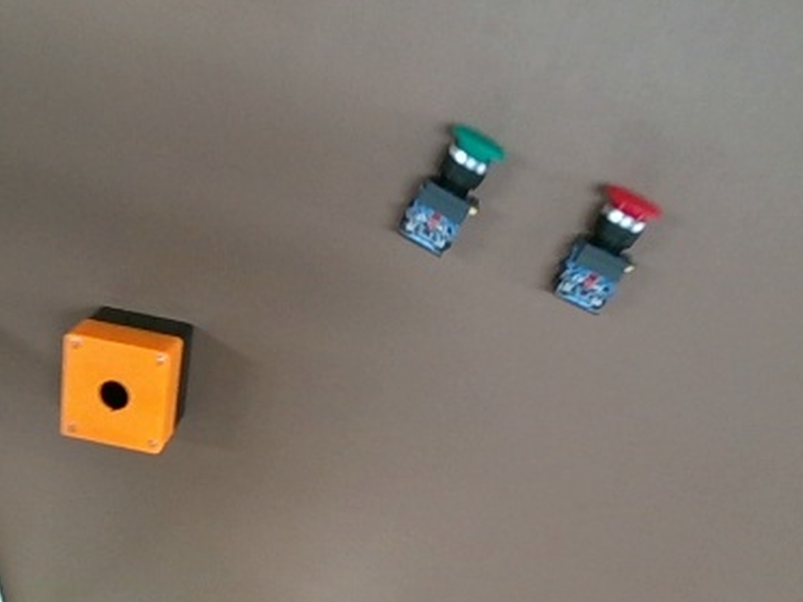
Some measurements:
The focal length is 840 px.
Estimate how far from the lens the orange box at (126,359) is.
Its depth is about 56.4 cm.
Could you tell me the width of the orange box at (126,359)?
8.2 cm wide.
